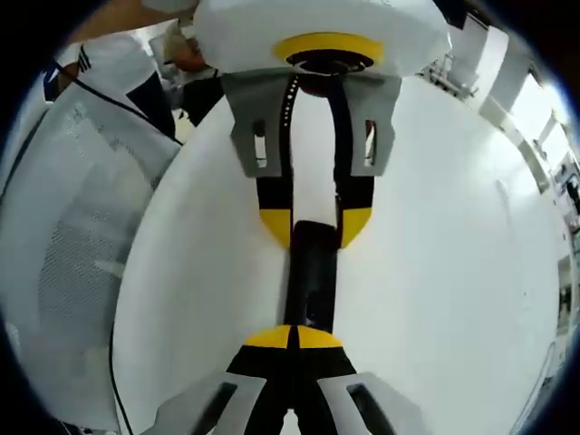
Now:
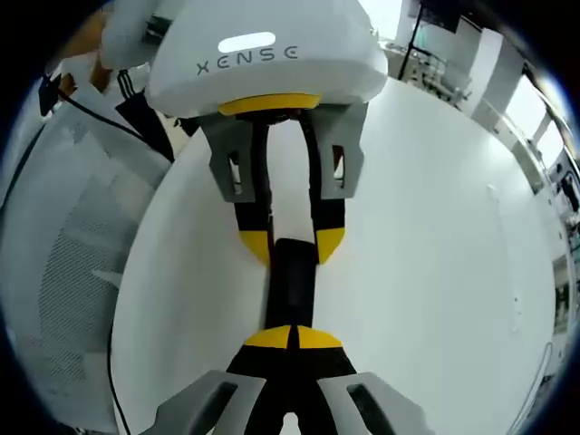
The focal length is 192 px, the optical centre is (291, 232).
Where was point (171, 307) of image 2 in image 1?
[178, 299]
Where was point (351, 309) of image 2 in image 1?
[372, 299]
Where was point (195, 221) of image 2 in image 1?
[205, 206]
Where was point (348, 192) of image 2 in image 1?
[378, 170]
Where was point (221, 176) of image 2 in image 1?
[244, 148]
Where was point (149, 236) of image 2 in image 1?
[155, 223]
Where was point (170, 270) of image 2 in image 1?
[178, 258]
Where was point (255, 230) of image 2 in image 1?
[277, 209]
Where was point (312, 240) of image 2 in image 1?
[333, 223]
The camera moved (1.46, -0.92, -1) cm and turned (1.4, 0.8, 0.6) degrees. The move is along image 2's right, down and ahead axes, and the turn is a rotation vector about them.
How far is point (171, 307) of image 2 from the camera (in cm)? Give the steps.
Same point in image 1: (178, 299)
Lens distortion: too large to triangulate
Depth ≈ 15.3 cm
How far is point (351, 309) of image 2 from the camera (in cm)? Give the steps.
Same point in image 1: (372, 299)
Lens distortion: too large to triangulate
Depth ≈ 15.6 cm
